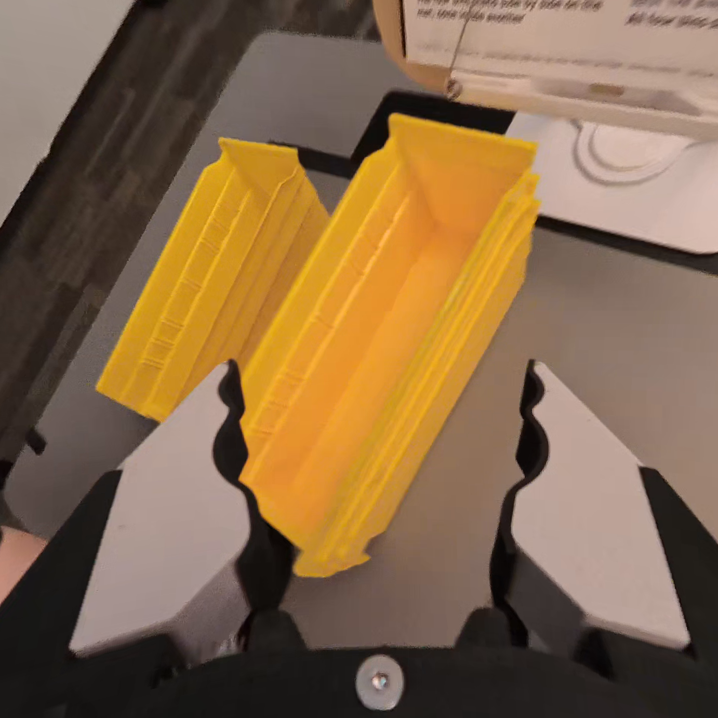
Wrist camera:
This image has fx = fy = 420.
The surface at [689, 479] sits 11.1 inches from the camera.
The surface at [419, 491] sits 14.2 inches from the camera.
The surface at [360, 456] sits 9.9 inches from the camera.
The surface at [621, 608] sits 2.2 inches from the camera.
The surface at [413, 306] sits 14.6 inches from the camera.
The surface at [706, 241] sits 12.7 inches from the camera.
